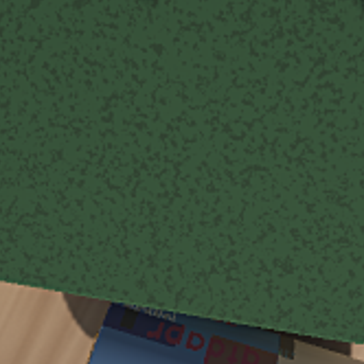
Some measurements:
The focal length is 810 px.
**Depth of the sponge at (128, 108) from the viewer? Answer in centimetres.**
16.1 centimetres

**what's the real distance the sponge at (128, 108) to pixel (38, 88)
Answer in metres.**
0.017 metres

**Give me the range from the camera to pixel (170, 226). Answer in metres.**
0.166 metres

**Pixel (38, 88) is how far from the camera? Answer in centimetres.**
16.2 centimetres

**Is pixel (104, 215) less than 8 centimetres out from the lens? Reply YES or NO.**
NO

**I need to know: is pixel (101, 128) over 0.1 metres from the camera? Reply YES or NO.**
YES

